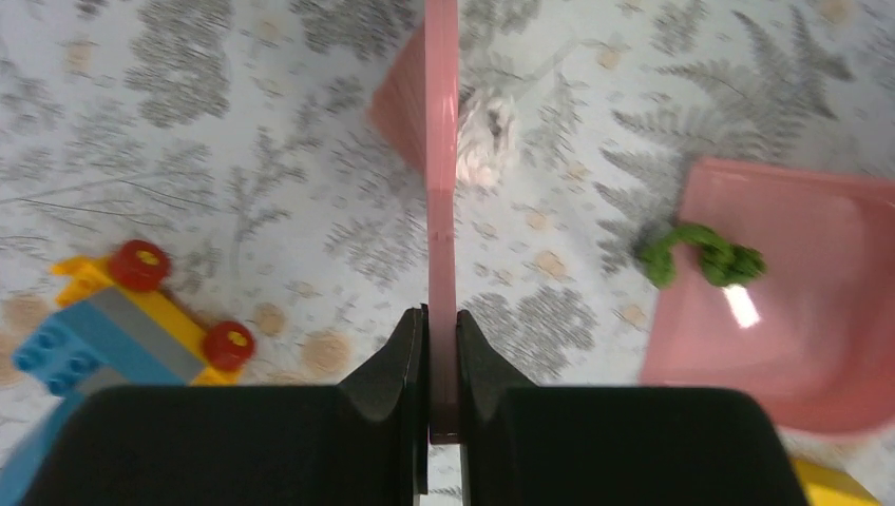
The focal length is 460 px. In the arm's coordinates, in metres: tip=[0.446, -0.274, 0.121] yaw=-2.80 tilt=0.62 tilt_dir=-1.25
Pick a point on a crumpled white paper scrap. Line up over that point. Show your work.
Crumpled white paper scrap: at (489, 138)
Going straight down, the gripper lands at: (442, 243)
Error right in the image ≈ 0.022 m
Error up in the image ≈ 0.057 m
Image right, in the arm's axes = (cos(yaw), sin(yaw)) = (cos(-2.80), sin(-2.80)) = (-0.942, -0.335)
Image up, in the arm's axes = (-sin(yaw), cos(yaw)) = (0.335, -0.942)
Move = error right × image right + error up × image up = 0.022 × (-0.942, -0.335) + 0.057 × (0.335, -0.942) = (-0.002, -0.061) m
Goal = tip + move = (0.446, -0.274) + (-0.002, -0.061) = (0.444, -0.335) m
Distance to move = √((-0.002)² + (-0.061)²) = 0.061 m
Lined up before the move (within 0.02 m)? 0.061 ≥ 0.02, so no
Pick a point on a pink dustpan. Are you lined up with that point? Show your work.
Pink dustpan: at (803, 317)
Going straight down, the gripper lands at: (442, 243)
Error right in the image ≈ 0.209 m
Error up in the image ≈ -0.044 m
Image right, in the arm's axes = (cos(yaw), sin(yaw)) = (cos(-2.80), sin(-2.80)) = (-0.942, -0.335)
Image up, in the arm's axes = (-sin(yaw), cos(yaw)) = (0.335, -0.942)
Move = error right × image right + error up × image up = 0.209 × (-0.942, -0.335) + (-0.044) × (0.335, -0.942) = (-0.212, -0.029) m
Goal = tip + move = (0.446, -0.274) + (-0.212, -0.029) = (0.234, -0.303) m
Distance to move = √((-0.212)² + (-0.029)²) = 0.214 m
Lined up (within 0.02 m)? 0.214 ≥ 0.02, so no
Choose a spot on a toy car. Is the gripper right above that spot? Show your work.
Toy car: at (148, 306)
Going straight down, the gripper lands at: (442, 243)
Error right in the image ≈ -0.158 m
Error up in the image ≈ -0.030 m
Image right, in the arm's axes = (cos(yaw), sin(yaw)) = (cos(-2.80), sin(-2.80)) = (-0.942, -0.335)
Image up, in the arm's axes = (-sin(yaw), cos(yaw)) = (0.335, -0.942)
Move = error right × image right + error up × image up = -0.158 × (-0.942, -0.335) + (-0.030) × (0.335, -0.942) = (0.139, 0.081) m
Goal = tip + move = (0.446, -0.274) + (0.139, 0.081) = (0.585, -0.193) m
Distance to move = √(0.139² + 0.081²) = 0.161 m
Lined up (within 0.02 m)? 0.161 ≥ 0.02, so no
